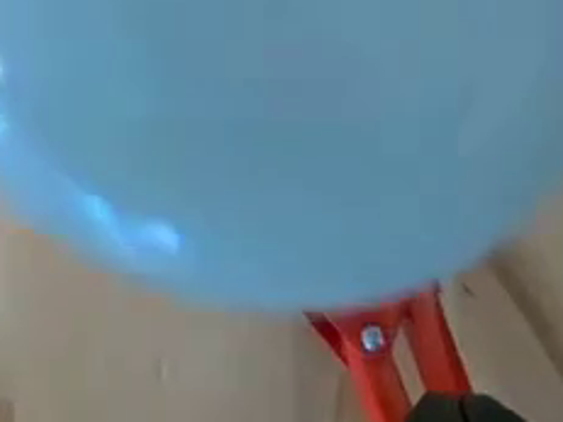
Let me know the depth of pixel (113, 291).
26 cm.
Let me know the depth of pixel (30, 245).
26 cm.
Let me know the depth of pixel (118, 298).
26 cm.
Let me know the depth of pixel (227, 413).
25 cm.
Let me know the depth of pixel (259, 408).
25 cm.
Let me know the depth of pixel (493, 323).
25 cm.
